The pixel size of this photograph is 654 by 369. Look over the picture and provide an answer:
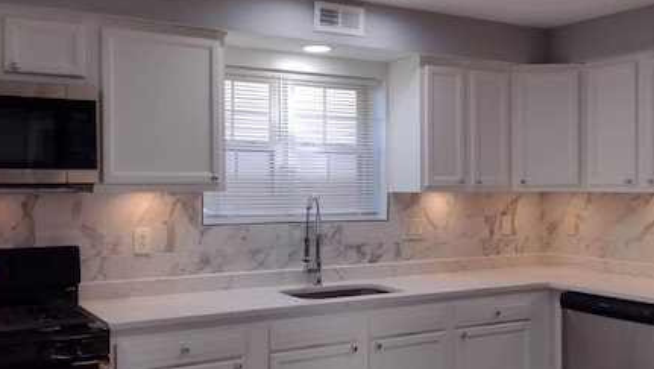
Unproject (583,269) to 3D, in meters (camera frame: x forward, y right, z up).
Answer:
(4.42, 1.54, -0.51)

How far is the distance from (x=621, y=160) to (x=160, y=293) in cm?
247

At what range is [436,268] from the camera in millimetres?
4277

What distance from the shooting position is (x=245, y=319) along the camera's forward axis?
3.06m

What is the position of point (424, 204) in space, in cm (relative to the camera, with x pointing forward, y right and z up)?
(429, 56, -11)

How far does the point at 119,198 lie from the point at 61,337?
0.92m

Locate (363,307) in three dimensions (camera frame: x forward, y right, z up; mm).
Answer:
(3344, 165, -555)

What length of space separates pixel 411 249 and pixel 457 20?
1.30 m

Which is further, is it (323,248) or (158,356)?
(323,248)

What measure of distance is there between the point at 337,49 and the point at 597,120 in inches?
58.9

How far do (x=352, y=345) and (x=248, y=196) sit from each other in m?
0.98

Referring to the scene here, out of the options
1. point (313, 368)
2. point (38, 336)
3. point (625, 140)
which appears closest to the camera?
point (38, 336)

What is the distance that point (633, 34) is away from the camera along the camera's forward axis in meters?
3.91

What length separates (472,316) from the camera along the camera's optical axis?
3649mm

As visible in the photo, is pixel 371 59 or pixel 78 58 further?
pixel 371 59

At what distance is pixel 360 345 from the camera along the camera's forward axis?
131 inches

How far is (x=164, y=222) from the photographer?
352 centimetres

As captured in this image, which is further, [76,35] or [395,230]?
[395,230]

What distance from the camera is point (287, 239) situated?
3.86 metres

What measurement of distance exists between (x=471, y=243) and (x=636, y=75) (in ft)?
4.37

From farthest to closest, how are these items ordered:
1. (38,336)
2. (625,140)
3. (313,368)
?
1. (625,140)
2. (313,368)
3. (38,336)

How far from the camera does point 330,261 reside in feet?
13.0

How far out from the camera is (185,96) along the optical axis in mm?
3229
